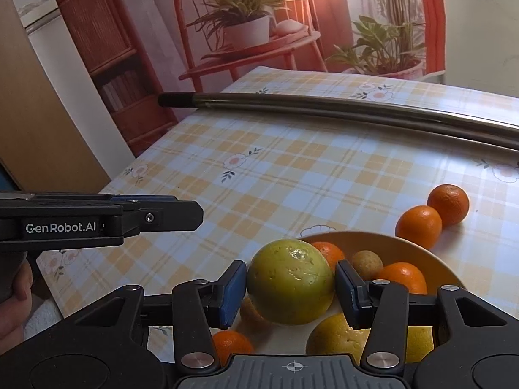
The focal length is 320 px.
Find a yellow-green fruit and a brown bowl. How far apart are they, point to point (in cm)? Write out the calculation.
Yellow-green fruit: pixel (289, 279), depth ≈ 12.7 cm
Brown bowl: pixel (390, 248), depth ≈ 22.3 cm
Offset in the image plane ≈ 7.4 cm
Depth offset = 22.3 - 12.7 = 9.6 cm
Straight-line distance = sqrt(offset in the image plane^2 + depth offset^2) = sqrt(7.4^2 + 9.6^2) = 12.1 cm
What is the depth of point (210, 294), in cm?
9.8
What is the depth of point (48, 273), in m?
0.326
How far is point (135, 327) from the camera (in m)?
0.068
